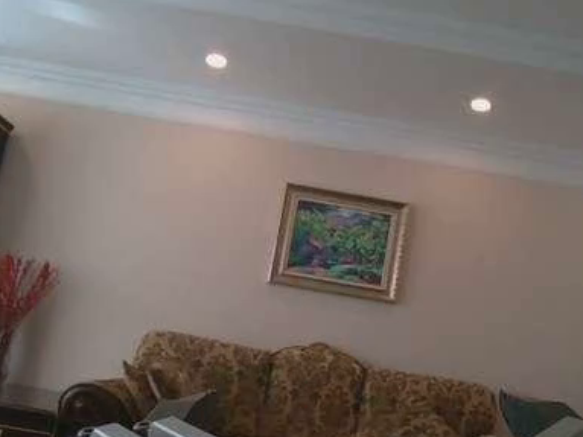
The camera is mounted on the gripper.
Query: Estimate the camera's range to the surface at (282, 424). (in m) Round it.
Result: Roughly 3.2 metres
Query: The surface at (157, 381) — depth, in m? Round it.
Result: Roughly 2.8 metres
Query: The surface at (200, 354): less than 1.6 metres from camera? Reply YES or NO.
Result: NO
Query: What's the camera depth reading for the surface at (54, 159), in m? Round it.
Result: Roughly 3.9 metres
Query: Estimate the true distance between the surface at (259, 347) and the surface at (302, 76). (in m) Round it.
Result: Roughly 1.6 metres
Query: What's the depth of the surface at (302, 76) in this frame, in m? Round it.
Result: Roughly 3.6 metres
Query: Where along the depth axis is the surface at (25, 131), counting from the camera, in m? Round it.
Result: Roughly 4.0 metres
